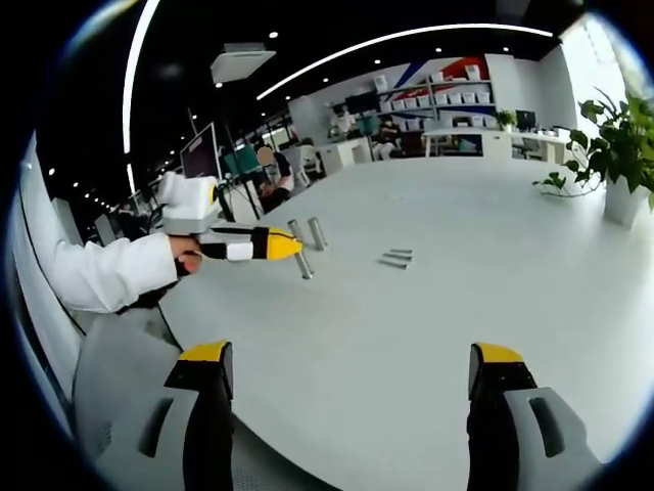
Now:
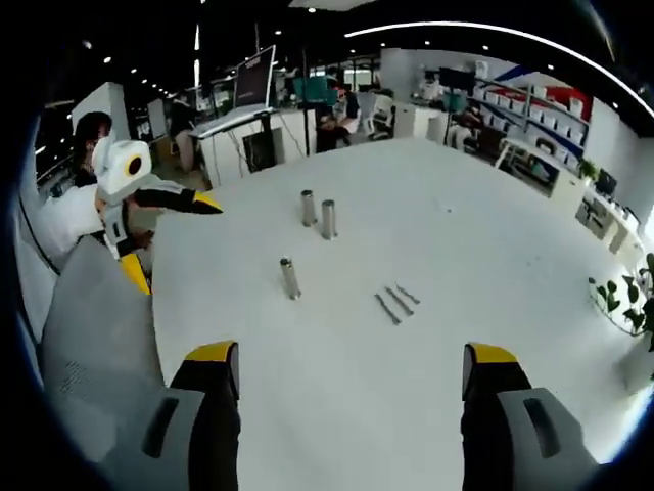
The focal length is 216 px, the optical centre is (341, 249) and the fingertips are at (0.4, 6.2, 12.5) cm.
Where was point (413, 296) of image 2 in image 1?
[406, 250]
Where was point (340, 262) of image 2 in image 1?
[340, 256]
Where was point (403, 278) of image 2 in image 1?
[391, 245]
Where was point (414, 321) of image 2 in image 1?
[415, 265]
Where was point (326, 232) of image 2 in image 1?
[318, 244]
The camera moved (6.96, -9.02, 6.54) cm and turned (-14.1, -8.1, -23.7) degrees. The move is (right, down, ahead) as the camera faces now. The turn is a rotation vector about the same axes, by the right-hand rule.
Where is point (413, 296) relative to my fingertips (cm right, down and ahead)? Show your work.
Same point in image 1: (406, 250)
Lens distortion: small
Without the rotation = (406, 250) rotated by (14.1, 8.1, 23.7) degrees = (446, 231)
Shift in y = 231 - 296 = -65 px
Pixels from centre = 231 - 249 = -18 px
Depth = (focal length × move down - pixels from centre × move ahead) / shift = (216 × (-9.02) - (-18) × 6.54) / (-65) = (-1948.32 - (-117.72)) / (-65) = -1830.6 / (-65) = 28.2 cm
Right of the camera ≈ 10.0 cm
Down from the camera ≈ 6.4 cm
From the fingertips = (right, down, depth) - fingertips = (10.0, 6.4, 28.2) - (0.4, 6.2, 12.5) = (9.6, 0.2, 15.7) cm
Between the fingers? no
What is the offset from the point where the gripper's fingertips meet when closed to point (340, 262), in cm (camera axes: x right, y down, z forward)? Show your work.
Same point in image 1: (340, 256)
Lens distortion: small
Without the rotation = (340, 256) rotated by (14.1, 8.1, 23.7) degrees = (379, 209)
Shift in y = 209 - 262 = -53 px
Pixels from centre = 209 - 249 = -40 px
Depth = (focal length × move down - pixels from centre × move ahead) / shift = (216 × (-9.02) - (-40) × 6.54) / (-53) = (-1948.32 - (-261.6)) / (-53) = -1686.72 / (-53) = 31.8 cm
Right of the camera = (x - centre x) × depth / focal length = (340 - 341) × 31.8 / 216 = -0.1 cm
Down from the camera = (y - centre y) × depth / focal length = (262 - 249) × 31.8 / 216 = 1.9 cm
From the fingertips = (right, down, depth) - fingertips = (-0.1, 1.9, 31.8) - (0.4, 6.2, 12.5) = (-0.5, -4.3, 19.3) cm
Between the fingers? no
